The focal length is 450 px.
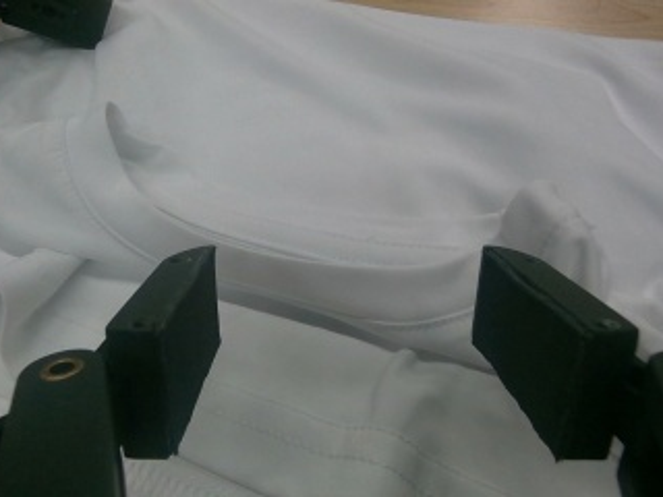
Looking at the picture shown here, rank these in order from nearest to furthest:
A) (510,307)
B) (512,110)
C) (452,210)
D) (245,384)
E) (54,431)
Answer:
(54,431) < (510,307) < (245,384) < (452,210) < (512,110)

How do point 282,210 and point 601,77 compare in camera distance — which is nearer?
point 282,210

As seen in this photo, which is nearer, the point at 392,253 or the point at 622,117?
the point at 392,253

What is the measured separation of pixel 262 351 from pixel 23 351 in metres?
0.069

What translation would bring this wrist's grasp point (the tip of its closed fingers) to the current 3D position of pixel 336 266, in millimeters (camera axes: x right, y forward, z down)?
(-2, 13, -2)

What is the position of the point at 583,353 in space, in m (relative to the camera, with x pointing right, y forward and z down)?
(0.036, 0.066, 0.015)

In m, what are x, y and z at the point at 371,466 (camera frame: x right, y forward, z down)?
(0.010, 0.110, 0.053)

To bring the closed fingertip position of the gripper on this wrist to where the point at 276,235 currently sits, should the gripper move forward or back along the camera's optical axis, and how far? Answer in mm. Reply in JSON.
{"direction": "forward", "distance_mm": 22}

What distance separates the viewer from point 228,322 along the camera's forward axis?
129 mm

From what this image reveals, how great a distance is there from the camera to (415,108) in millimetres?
178

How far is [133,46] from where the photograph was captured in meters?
0.197

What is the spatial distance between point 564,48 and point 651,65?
0.033 meters

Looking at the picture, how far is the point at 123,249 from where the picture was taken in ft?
0.437

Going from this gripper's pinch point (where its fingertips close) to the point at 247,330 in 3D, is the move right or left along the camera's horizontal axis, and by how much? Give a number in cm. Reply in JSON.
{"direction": "left", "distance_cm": 2.7}

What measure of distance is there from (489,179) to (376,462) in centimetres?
9.6

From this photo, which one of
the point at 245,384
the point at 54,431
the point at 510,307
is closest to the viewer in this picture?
the point at 54,431

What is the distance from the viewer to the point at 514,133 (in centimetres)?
16.2

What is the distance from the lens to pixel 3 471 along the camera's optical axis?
0.046 m

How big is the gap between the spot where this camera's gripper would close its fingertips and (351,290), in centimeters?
1.5

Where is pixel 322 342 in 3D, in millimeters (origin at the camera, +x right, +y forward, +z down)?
(-3, 123, 26)

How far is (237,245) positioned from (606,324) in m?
0.092

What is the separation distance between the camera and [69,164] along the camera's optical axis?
132 mm

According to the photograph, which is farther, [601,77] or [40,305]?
[601,77]

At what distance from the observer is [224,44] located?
0.205m

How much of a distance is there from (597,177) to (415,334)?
79 millimetres

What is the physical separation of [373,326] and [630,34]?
0.183 metres

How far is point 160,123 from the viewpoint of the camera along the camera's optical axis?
17.6 centimetres
